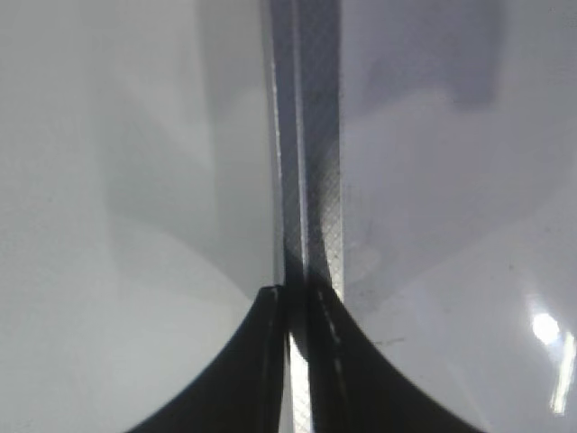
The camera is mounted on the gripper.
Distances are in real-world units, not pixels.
From the point at <132, 230> to the point at <473, 96> it is 9.5 centimeters.
The distance separating the point at <334, 138> and the point at <306, 298> is roughly 4.4 centimeters.
The camera is separated from the point at <12, 175> by 10.7 centimeters.
Taking depth into account, the point at <312, 345> and the point at <533, 50> are 9.3 centimeters apart.
The camera sees the point at <312, 345> at a depth of 10.2 centimeters.
Along the camera's viewing axis, the point at <533, 50> is 11.6 centimeters out.
The z-distance from the camera to the point at <473, 96> is 11.6 centimeters.
The distance from the camera to the point at <334, 138> is 11.3 centimeters.
